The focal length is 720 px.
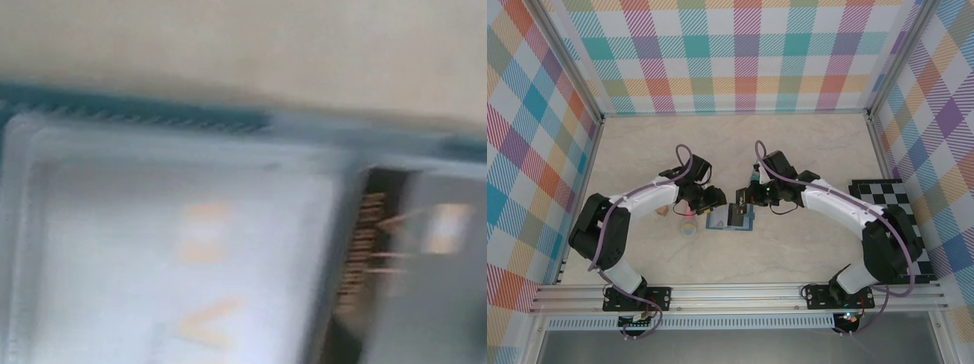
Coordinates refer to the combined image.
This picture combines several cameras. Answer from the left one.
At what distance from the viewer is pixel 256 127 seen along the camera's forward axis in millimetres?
127

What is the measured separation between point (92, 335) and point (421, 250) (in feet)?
0.22

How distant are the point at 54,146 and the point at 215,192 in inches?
1.11

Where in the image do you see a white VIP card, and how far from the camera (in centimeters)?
[162,346], 12.5 centimeters

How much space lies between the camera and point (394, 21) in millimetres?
141

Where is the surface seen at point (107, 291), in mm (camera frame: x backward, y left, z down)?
(-117, 22, 18)

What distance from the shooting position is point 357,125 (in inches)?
5.63

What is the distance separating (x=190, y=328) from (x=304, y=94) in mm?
48

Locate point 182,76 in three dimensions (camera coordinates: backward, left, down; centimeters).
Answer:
(-12.5, 1.0, -1.8)

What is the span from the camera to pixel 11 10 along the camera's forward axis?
0.360ft

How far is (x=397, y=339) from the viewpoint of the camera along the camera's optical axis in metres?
0.15

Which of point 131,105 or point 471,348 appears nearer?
point 131,105

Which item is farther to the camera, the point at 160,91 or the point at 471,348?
the point at 471,348

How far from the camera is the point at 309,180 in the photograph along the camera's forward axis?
0.423 ft

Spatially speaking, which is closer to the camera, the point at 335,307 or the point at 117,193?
the point at 117,193

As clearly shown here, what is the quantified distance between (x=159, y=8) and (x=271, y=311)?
0.06 m

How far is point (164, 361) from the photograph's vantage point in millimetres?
125

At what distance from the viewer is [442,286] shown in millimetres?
152
